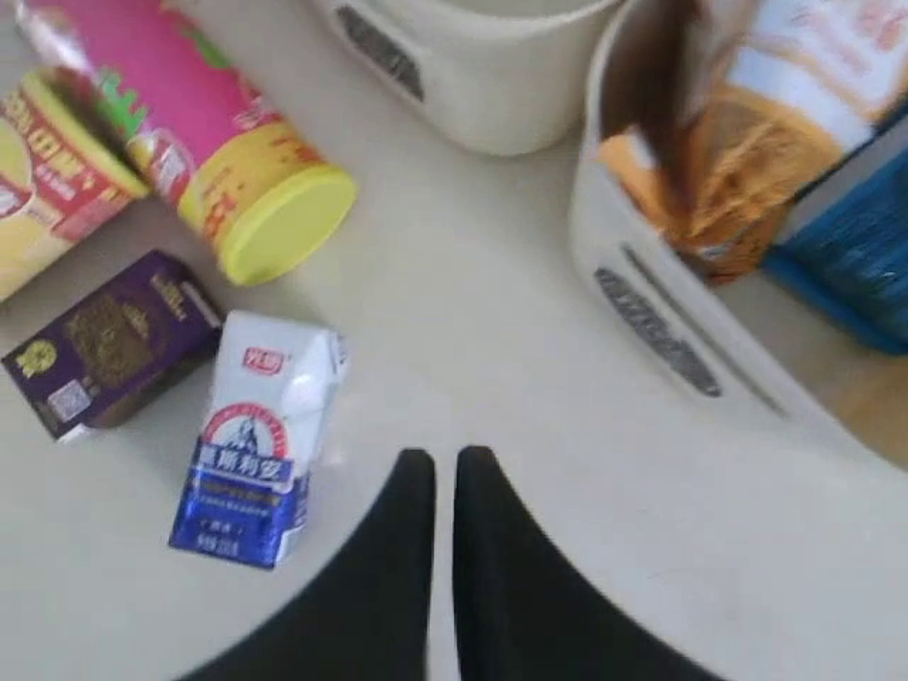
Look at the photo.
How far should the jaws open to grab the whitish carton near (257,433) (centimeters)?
4.8 centimeters.
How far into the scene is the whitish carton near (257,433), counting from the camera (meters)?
0.282 meters.
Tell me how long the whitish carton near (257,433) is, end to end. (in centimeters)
9.7 centimeters.
